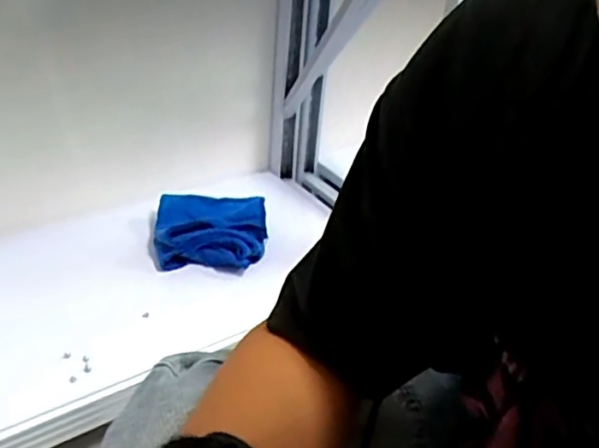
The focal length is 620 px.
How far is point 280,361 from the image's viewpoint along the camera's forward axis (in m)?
0.370

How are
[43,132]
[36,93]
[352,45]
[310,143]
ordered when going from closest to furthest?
[36,93] → [43,132] → [352,45] → [310,143]

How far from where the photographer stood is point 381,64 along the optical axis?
47.75 inches

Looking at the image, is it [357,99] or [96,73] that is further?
[357,99]

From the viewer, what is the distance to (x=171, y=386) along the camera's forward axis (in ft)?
1.471

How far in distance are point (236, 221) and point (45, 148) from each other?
0.352m

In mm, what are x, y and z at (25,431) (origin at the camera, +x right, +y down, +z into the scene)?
(-312, 236, 708)

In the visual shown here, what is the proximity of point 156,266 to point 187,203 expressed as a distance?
0.122 m

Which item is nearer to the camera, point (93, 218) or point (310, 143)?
point (93, 218)

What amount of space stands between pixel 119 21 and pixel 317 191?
522 mm

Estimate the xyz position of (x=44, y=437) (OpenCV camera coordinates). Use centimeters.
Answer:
(-29.8, 24.9, 72.7)

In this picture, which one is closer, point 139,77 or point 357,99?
point 139,77

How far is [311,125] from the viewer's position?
1.213 metres

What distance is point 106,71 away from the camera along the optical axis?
3.174 feet

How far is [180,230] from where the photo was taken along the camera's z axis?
0.947 meters

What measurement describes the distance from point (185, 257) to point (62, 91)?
12.27 inches

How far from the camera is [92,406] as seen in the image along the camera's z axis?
74.4cm

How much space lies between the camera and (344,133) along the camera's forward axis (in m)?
1.273

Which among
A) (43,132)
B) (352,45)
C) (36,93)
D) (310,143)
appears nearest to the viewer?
(36,93)

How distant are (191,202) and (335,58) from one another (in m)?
0.370

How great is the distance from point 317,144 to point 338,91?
119 mm

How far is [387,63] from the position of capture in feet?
4.007

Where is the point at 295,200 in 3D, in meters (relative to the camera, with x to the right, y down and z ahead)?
(-0.008, -0.046, 1.226)
